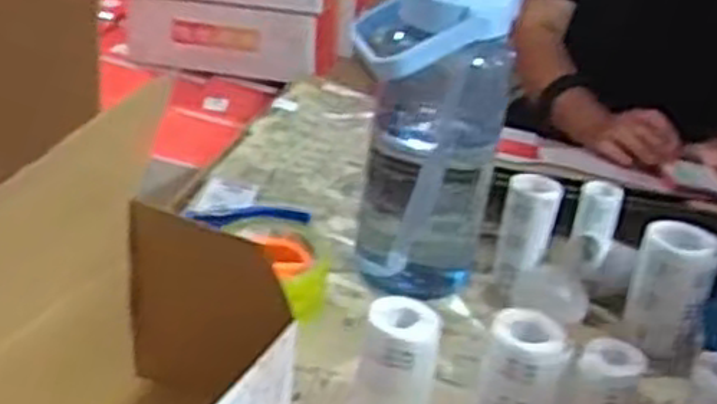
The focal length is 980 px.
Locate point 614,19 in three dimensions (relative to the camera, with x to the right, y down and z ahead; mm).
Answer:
(378, -270, 1451)

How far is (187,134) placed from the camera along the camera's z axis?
55.32 inches

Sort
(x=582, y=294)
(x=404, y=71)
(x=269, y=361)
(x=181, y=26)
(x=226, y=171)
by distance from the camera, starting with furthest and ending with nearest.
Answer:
1. (x=181, y=26)
2. (x=226, y=171)
3. (x=582, y=294)
4. (x=404, y=71)
5. (x=269, y=361)

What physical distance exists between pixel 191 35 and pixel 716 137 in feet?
2.66

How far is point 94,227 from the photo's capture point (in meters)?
0.62

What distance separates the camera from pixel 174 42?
155.8cm

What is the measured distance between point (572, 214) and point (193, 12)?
0.82m

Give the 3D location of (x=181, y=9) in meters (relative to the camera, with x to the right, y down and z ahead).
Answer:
(-0.277, -0.302, 1.523)

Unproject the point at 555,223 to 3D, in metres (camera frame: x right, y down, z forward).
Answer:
(0.181, 0.020, 0.903)

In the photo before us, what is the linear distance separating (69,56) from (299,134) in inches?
16.99

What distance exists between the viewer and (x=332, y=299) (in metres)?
0.85

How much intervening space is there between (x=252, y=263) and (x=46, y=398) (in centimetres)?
15.5

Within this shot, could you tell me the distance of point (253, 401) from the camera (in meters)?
0.60

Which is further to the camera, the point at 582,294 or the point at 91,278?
the point at 582,294

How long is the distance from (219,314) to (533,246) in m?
0.35

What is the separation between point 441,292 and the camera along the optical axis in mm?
895

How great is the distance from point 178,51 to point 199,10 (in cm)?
8.3

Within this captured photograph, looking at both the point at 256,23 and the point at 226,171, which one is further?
the point at 256,23

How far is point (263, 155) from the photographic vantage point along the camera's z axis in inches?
45.09

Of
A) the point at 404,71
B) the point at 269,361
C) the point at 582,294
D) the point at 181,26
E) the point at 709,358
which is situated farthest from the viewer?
the point at 181,26

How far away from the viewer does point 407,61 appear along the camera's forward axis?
29.78 inches

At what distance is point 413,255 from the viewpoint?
0.90 m

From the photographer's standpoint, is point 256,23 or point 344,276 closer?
point 344,276
